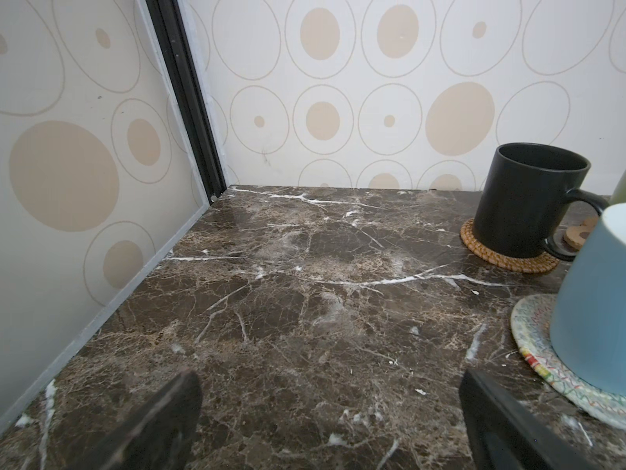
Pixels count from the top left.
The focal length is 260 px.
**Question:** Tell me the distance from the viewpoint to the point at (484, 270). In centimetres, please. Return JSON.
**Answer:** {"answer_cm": 27.7}

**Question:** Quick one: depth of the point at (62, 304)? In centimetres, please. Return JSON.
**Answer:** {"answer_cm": 29.0}

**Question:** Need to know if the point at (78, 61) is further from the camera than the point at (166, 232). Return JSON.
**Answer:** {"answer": false}

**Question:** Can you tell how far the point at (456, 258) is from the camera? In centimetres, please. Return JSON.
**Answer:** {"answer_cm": 29.6}

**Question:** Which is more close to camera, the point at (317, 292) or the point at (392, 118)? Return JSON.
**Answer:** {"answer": "point at (317, 292)"}

